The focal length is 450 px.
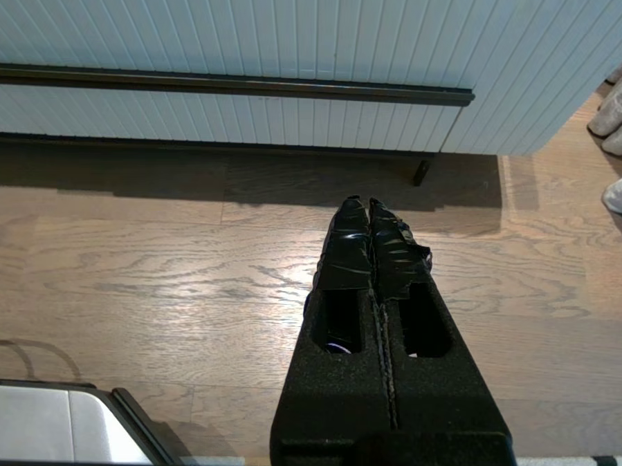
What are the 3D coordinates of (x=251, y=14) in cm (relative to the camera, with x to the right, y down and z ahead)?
(-5.8, -21.6, 44.3)

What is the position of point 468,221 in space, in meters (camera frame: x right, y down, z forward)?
(0.271, -0.020, 0.757)

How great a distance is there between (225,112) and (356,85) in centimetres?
18.2

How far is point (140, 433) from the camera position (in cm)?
44.4

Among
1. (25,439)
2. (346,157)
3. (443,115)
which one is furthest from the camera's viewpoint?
(346,157)

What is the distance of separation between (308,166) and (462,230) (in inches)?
11.36

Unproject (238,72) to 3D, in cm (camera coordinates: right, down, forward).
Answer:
(-8.4, -18.6, 52.1)

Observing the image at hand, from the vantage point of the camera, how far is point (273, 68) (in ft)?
1.685

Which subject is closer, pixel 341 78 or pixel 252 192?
pixel 341 78

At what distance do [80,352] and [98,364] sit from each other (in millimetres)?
36

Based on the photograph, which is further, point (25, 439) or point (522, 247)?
point (522, 247)

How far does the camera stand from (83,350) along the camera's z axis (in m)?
0.686

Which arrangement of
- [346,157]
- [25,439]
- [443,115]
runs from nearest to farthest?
[25,439] → [443,115] → [346,157]

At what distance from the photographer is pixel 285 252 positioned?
28.87 inches

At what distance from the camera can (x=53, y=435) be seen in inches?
16.56

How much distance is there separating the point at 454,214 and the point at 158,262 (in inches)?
19.76

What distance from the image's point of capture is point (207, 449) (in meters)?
0.631

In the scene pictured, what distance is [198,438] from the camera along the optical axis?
63.6cm

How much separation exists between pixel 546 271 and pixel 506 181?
172mm

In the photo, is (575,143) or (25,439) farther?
(575,143)

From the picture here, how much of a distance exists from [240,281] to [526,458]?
0.498m

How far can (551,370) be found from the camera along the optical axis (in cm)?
67.5

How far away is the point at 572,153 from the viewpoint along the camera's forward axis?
0.807 metres
